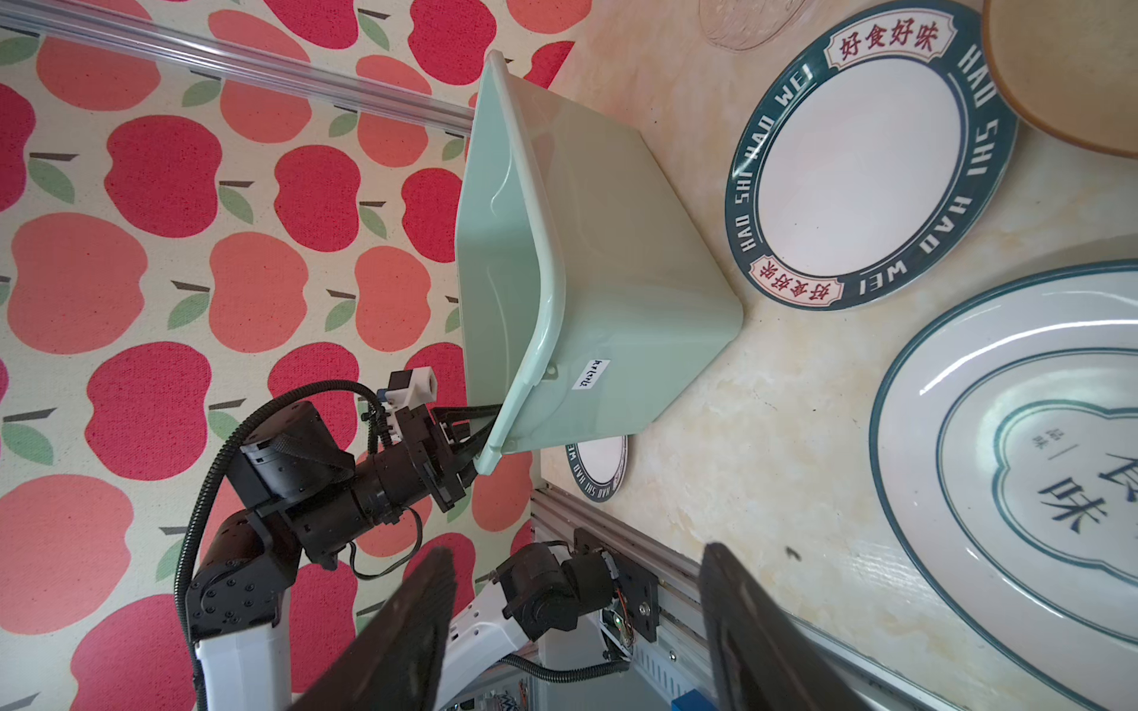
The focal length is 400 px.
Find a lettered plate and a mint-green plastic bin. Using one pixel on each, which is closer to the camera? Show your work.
Lettered plate: pixel (1005, 408), depth ≈ 20.4 cm
Mint-green plastic bin: pixel (590, 277), depth ≈ 27.3 cm
Compare the depths: 20.4 < 27.3
Answer: lettered plate
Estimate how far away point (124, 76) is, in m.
0.61
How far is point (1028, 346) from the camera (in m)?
0.20
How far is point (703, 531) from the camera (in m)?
0.40
